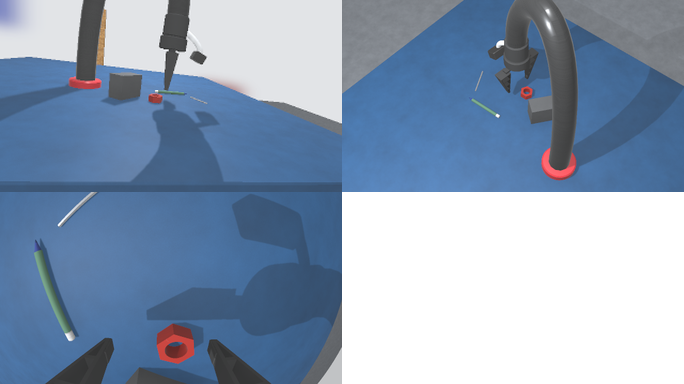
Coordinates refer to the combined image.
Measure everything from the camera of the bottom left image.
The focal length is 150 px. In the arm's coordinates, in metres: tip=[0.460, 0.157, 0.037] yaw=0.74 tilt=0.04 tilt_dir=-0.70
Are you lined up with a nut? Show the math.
Nut: at (177, 350)
Where the gripper would land: (161, 317)
Offset right in the picture ≈ 0.017 m
Offset up in the picture ≈ -0.033 m
Picture right, in the arm's axes = (cos(yaw), sin(yaw)) = (cos(0.74), sin(0.74)) = (0.738, 0.674)
Picture up, in the arm's axes = (-sin(yaw), cos(yaw)) = (-0.674, 0.738)
Move = offset right · picture right + offset up · picture up = 0.017 · (0.738, 0.674) + (-0.033) · (-0.674, 0.738) = (0.035, -0.013) m
New position = tip + move = (0.460, 0.157) + (0.035, -0.013) = (0.495, 0.144) m
Length of the move = √(0.035² + (-0.013)²) = 0.037 m
Lined up (within 0.02 m)? 0.037 ≥ 0.02, so no
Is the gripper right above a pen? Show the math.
Pen: at (51, 292)
Where the gripper would land: (161, 317)
Offset right in the picture ≈ -0.104 m
Offset up in the picture ≈ 0.027 m
Picture right, in the arm's axes = (cos(yaw), sin(yaw)) = (cos(0.74), sin(0.74)) = (0.738, 0.674)
Picture up, in the arm's axes = (-sin(yaw), cos(yaw)) = (-0.674, 0.738)
Move = offset right · picture right + offset up · picture up = -0.104 · (0.738, 0.674) + 0.027 · (-0.674, 0.738) = (-0.095, -0.050) m
New position = tip + move = (0.460, 0.157) + (-0.095, -0.050) = (0.365, 0.107) m
Length of the move = √((-0.095)² + (-0.050)²) = 0.107 m
Lined up (within 0.02 m)? 0.107 ≥ 0.02, so no
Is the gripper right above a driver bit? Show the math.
Driver bit: at (78, 206)
Where the gripper would land: (161, 317)
Offset right in the picture ≈ -0.067 m
Offset up in the picture ≈ 0.100 m
Picture right, in the arm's axes = (cos(yaw), sin(yaw)) = (cos(0.74), sin(0.74)) = (0.738, 0.674)
Picture up, in the arm's axes = (-sin(yaw), cos(yaw)) = (-0.674, 0.738)
Move = offset right · picture right + offset up · picture up = -0.067 · (0.738, 0.674) + 0.100 · (-0.674, 0.738) = (-0.117, 0.029) m
New position = tip + move = (0.460, 0.157) + (-0.117, 0.029) = (0.343, 0.186) m
Length of the move = √((-0.117)² + 0.029²) = 0.121 m
Lined up (within 0.02 m)? 0.121 ≥ 0.02, so no
